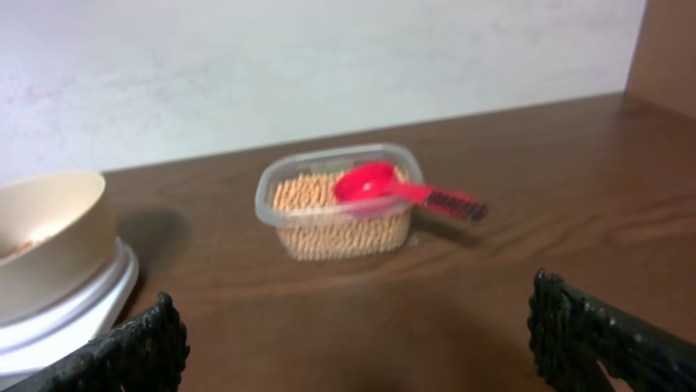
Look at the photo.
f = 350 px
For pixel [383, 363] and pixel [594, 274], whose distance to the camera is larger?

pixel [594, 274]

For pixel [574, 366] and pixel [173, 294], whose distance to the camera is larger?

pixel [173, 294]

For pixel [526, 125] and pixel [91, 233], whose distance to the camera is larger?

pixel [526, 125]

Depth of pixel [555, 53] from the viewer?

around 57.0 centimeters

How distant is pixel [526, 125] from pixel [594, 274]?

around 32.0 centimeters

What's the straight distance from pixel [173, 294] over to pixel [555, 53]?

around 64.6 centimeters

